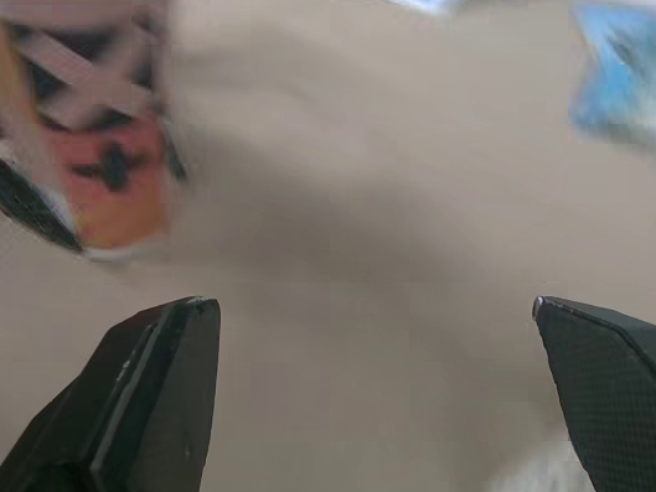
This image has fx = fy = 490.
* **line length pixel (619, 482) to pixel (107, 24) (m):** 0.170
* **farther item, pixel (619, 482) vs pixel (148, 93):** pixel (148, 93)
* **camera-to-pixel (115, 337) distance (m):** 0.073
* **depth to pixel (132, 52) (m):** 0.161
